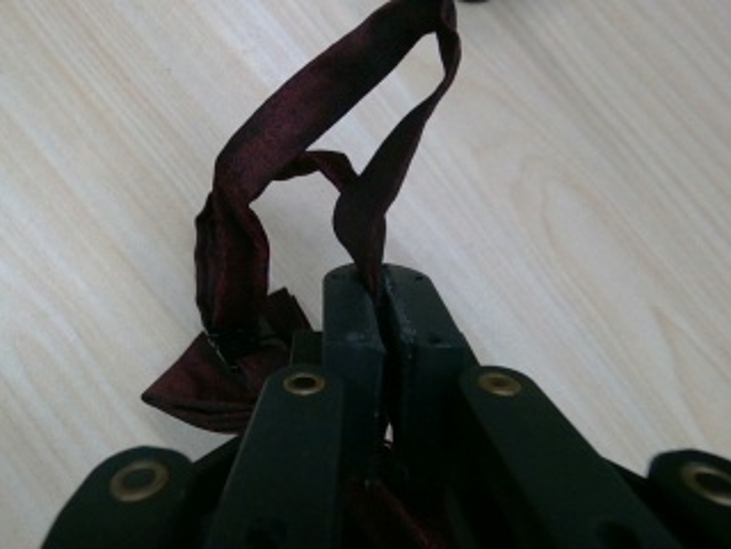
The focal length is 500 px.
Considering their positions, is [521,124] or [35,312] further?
[521,124]

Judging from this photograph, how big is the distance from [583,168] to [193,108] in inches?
6.43

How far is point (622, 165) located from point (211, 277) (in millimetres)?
180

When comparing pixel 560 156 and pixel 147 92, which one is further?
pixel 560 156

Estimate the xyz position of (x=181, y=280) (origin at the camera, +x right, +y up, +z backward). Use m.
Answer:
(-0.066, -0.002, -0.173)

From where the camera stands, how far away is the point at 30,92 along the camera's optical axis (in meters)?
0.170

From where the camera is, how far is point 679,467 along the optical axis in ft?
0.200

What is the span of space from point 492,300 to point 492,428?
0.461ft

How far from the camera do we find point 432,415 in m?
0.079

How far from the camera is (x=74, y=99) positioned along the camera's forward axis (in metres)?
0.174

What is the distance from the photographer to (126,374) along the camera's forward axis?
0.164 m

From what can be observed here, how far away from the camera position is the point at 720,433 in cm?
21.5

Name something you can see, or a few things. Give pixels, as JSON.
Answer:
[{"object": "dark maroon bow tie", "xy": [238, 245]}]

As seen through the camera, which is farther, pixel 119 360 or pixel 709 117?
pixel 709 117

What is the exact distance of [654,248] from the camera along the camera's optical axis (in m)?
0.221

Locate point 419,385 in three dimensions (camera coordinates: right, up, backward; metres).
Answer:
(0.008, -0.017, -0.078)

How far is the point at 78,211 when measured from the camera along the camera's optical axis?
0.551 ft

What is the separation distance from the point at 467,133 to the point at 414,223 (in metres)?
0.046
